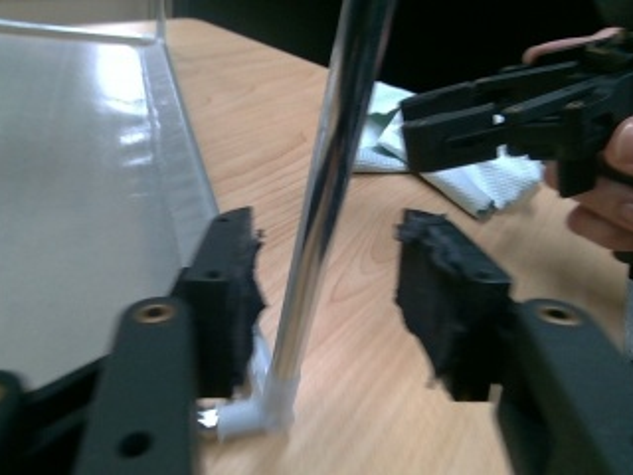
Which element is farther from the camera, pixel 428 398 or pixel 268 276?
pixel 268 276

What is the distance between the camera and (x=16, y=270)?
184 millimetres

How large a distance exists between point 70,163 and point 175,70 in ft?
0.702

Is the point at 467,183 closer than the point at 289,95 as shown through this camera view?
Yes

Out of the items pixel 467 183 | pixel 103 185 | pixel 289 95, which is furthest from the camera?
pixel 289 95

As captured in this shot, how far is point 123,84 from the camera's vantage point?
0.377m

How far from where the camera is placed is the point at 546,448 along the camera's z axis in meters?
0.066

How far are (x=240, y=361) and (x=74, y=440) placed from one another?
31 mm

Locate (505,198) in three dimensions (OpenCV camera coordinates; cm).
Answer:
(13.9, -2.8, 32.8)

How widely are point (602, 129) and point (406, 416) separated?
137mm

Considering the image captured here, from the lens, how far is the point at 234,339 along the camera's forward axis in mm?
79

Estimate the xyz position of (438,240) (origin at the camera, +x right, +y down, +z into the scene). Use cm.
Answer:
(2.5, 0.1, 9.3)

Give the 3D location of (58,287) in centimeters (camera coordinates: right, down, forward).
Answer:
(-11.5, 2.2, 18.2)

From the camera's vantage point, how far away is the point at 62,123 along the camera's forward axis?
29.7 centimetres

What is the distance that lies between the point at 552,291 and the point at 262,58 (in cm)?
42.4

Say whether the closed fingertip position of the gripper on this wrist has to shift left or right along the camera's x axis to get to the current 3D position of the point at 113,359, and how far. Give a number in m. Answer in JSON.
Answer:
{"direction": "left", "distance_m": 0.031}

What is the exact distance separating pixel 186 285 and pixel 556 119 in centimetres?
17.1

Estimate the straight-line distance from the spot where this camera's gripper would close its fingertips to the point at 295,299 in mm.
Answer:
16

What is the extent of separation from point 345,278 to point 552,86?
0.141 metres

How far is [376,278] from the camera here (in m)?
0.237

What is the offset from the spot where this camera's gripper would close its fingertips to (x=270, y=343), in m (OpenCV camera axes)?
(-0.022, 0.044, 0.073)

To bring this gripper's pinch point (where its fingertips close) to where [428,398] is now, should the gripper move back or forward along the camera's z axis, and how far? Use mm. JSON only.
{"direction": "forward", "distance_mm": 69}

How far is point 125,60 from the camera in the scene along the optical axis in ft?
1.402

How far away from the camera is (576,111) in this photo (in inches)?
6.74

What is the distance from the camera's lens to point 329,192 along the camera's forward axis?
0.297 ft

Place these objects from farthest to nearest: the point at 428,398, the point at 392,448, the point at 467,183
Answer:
the point at 467,183 > the point at 428,398 > the point at 392,448

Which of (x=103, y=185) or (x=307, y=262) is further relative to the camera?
(x=103, y=185)
